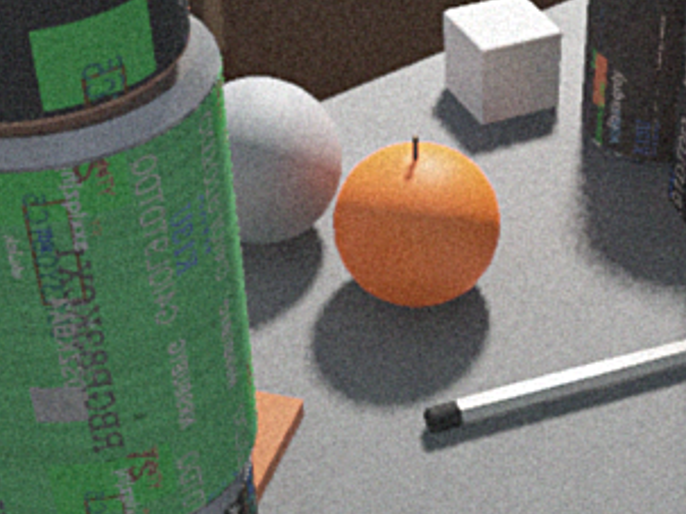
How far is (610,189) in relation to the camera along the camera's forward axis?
2.173 feet

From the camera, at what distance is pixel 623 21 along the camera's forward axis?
639mm

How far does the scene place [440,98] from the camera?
72.9 centimetres

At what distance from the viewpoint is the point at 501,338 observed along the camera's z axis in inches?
23.00

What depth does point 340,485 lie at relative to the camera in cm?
52.5

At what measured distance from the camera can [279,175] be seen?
598mm
